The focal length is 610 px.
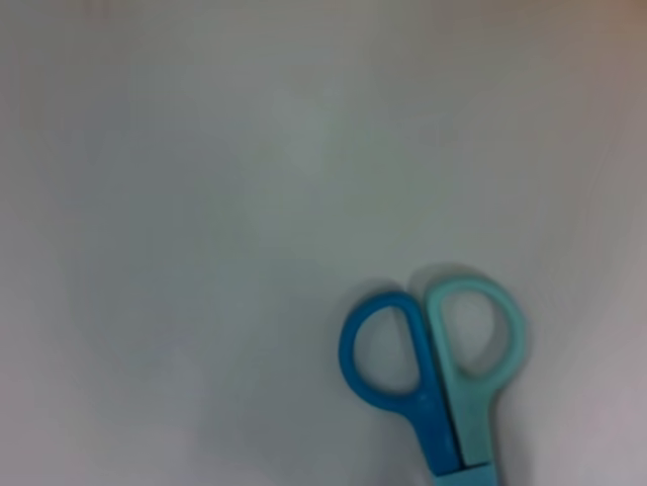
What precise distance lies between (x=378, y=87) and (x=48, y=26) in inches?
3.72

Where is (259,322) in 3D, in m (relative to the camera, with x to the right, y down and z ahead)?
(-0.021, 0.023, 0.178)

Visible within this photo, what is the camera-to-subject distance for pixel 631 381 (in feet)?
0.587

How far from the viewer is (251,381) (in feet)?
0.589

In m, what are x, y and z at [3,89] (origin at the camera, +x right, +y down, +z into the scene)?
(-0.093, -0.044, 0.175)

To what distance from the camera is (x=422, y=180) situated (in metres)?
0.176

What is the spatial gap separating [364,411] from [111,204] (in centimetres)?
9.5

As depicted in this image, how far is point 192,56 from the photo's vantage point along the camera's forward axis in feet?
0.570

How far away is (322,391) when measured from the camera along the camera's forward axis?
179mm

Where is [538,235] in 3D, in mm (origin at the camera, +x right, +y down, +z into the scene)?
(59, -2, 176)

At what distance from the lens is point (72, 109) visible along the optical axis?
0.175 m

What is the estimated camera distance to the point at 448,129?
0.174 m

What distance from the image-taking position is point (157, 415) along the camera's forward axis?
7.10 inches

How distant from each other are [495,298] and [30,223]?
0.135 metres

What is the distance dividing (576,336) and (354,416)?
68 mm

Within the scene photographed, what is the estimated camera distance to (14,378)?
0.592ft

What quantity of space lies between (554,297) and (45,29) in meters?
0.163
